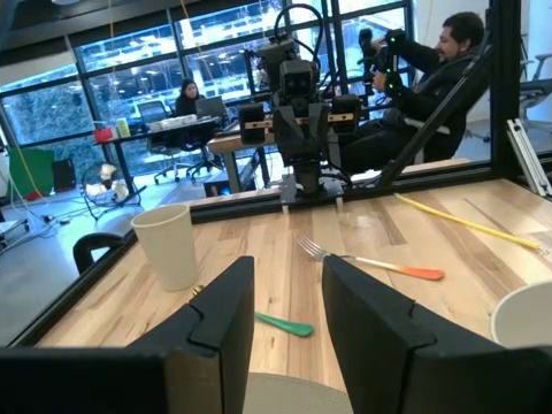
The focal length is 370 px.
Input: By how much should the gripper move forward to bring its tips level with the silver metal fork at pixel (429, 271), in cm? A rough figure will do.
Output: 30
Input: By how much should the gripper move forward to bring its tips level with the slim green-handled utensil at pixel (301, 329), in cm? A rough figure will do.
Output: 23
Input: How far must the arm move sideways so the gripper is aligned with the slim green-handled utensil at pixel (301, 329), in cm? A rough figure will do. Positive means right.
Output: 4
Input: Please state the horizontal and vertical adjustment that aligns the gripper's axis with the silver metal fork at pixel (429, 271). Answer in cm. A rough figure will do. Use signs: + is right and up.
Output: 20, -17
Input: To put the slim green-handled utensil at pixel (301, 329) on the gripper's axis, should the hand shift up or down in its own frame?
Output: down
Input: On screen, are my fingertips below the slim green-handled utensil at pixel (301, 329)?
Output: no
